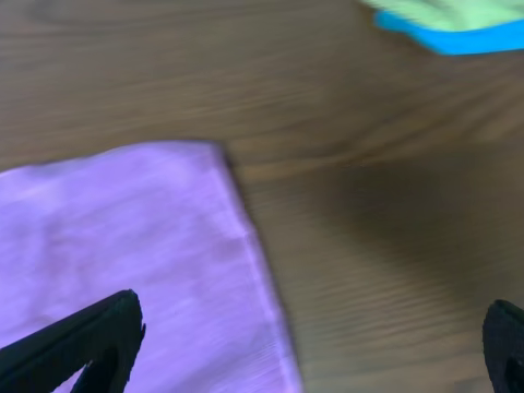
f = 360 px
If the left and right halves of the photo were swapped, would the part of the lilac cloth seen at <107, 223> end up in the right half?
yes
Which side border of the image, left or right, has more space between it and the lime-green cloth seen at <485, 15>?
left
